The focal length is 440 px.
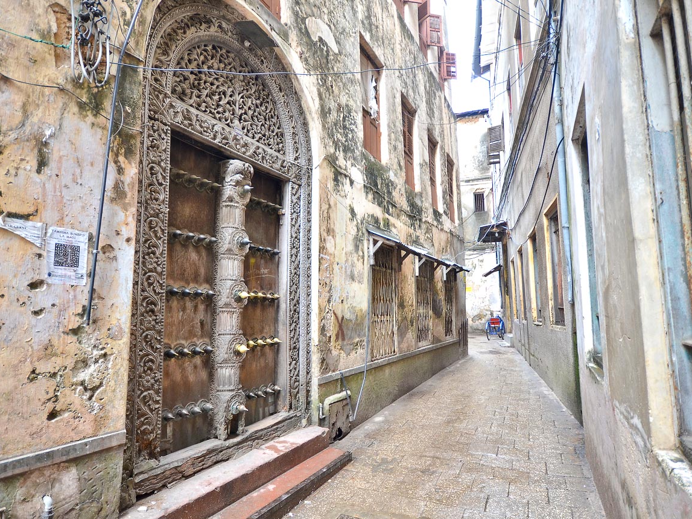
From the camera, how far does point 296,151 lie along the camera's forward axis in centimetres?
491

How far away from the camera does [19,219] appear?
7.51 feet

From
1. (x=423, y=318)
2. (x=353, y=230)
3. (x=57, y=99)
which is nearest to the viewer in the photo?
(x=57, y=99)

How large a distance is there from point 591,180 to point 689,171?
1.38 m

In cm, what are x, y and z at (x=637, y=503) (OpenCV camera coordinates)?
(149, 125, 222)

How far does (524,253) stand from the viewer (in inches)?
384

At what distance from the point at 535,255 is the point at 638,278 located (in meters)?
7.41

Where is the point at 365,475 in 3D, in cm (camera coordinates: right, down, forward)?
(19, 200, 407)

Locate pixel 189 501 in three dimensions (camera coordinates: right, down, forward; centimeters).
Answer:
(-102, 158, 289)

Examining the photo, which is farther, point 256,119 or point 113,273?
point 256,119

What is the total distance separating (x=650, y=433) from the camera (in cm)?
191

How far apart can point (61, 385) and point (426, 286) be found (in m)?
7.46

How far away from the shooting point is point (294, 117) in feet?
16.0

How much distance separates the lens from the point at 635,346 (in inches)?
82.8

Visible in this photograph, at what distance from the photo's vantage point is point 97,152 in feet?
8.73

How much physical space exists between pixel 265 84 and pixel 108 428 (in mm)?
3455

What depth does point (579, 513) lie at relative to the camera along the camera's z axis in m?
3.21

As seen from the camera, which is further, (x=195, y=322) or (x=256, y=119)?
(x=256, y=119)

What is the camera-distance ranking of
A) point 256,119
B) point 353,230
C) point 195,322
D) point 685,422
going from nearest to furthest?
point 685,422 → point 195,322 → point 256,119 → point 353,230

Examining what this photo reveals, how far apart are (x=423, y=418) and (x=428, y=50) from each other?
27.9ft

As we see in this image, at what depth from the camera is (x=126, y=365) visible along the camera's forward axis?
271 centimetres

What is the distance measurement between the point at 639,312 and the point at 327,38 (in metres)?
4.94

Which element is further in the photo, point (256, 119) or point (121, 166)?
point (256, 119)
